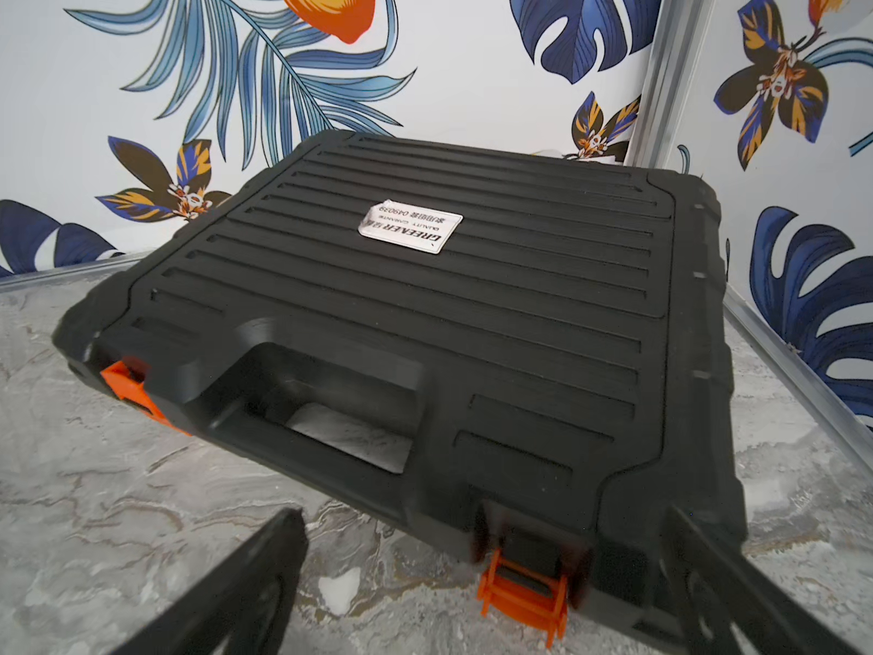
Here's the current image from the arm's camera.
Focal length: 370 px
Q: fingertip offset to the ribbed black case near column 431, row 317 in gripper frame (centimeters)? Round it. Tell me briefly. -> Approximately 3 centimeters to the left, 0 centimeters up and 11 centimeters forward.
